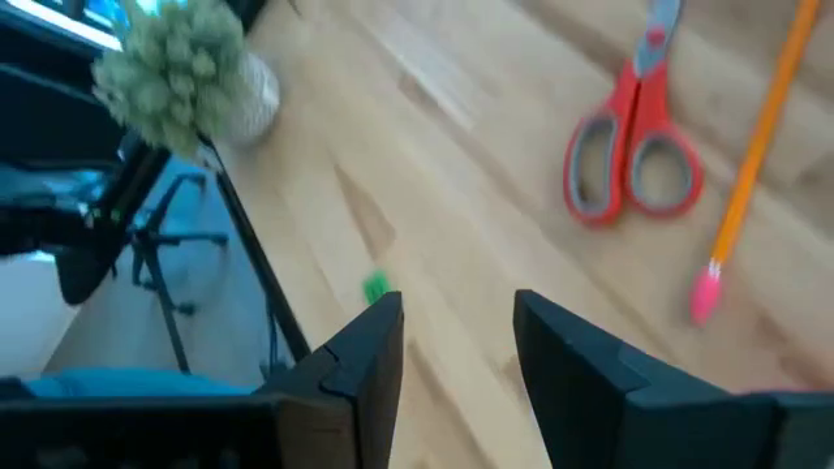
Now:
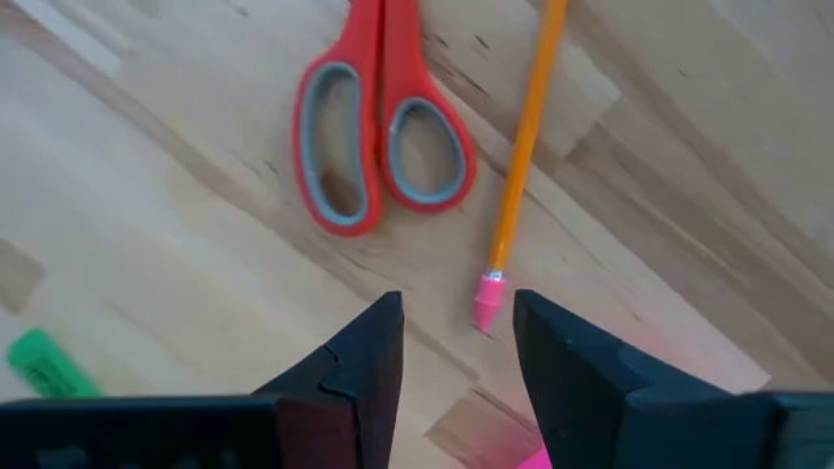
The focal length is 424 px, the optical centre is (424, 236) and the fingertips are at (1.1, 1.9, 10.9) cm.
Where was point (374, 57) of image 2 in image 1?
[629, 110]
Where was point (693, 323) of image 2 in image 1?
out of view
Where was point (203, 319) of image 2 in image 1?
[476, 283]
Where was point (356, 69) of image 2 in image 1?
[615, 118]
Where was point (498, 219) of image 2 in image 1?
[720, 224]
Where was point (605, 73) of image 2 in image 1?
out of view
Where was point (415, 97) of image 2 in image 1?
[656, 134]
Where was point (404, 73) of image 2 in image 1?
[650, 119]
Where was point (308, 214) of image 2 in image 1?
[566, 209]
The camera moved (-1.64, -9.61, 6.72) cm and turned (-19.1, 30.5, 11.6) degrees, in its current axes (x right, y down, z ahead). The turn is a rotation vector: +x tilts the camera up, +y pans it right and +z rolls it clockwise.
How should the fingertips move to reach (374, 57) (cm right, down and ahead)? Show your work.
Match in image 1: (629, 110)
Lens distortion: small
Corrected for the turn = (629, 110) rotated by (19.1, -30.5, -11.6) degrees = (355, -69)
Shift in y = -69 - 57 = -126 px
Pixels from centre = -69 - 236 = -305 px
Depth = (focal length × move down - pixels from centre × move ahead) / shift = (424 × (-9.61) - (-305) × 6.72) / (-126) = (-4074.64 - (-2049.6)) / (-126) = -2025.04 / (-126) = 16.1 cm
Right of the camera = (x - centre x) × depth / focal length = (374 - 424) × 16.1 / 424 = -1.9 cm
Down from the camera = (y - centre y) × depth / focal length = (57 - 236) × 16.1 / 424 = -6.8 cm
From the fingertips = (right, down, depth) - fingertips = (-1.9, -6.8, 16.1) - (1.1, 1.9, 10.9) = (-3.0, -8.7, 5.2) cm
Between the fingers? no
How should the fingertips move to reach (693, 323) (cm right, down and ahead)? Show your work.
Match in image 1: out of view, so can't triangulate
Estimated depth ≈ 18.6 cm
Right of the camera = (x - centre x) × depth / focal length = (693 - 424) × 18.6 / 424 = 11.8 cm
Down from the camera = (y - centre y) × depth / focal length = (323 - 236) × 18.6 / 424 = 3.8 cm
From the fingertips = (right, down, depth) - fingertips = (11.8, 3.8, 18.6) - (1.1, 1.9, 10.9) = (10.7, 1.9, 7.7) cm
Between the fingers? no
